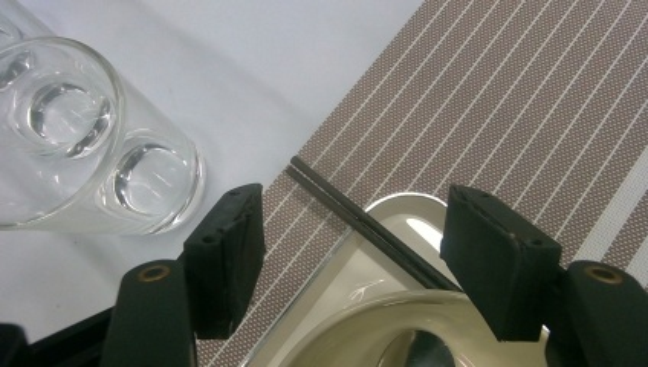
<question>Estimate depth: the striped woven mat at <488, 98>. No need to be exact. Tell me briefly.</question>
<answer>20 cm, roughly.</answer>
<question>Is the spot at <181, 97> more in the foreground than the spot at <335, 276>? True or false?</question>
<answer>false</answer>
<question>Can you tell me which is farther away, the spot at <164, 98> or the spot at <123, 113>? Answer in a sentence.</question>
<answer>My answer is the spot at <164, 98>.</answer>
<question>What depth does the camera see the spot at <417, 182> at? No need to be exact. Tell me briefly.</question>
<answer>Close to 19 cm.</answer>
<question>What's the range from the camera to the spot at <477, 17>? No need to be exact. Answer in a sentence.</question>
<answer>That's 21 cm.</answer>
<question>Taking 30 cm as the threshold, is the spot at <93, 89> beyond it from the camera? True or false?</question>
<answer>false</answer>
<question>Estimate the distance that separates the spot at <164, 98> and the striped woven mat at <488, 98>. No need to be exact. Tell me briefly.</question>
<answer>About 20 cm apart.</answer>
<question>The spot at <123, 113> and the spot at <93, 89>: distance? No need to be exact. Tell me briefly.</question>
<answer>About 11 cm.</answer>
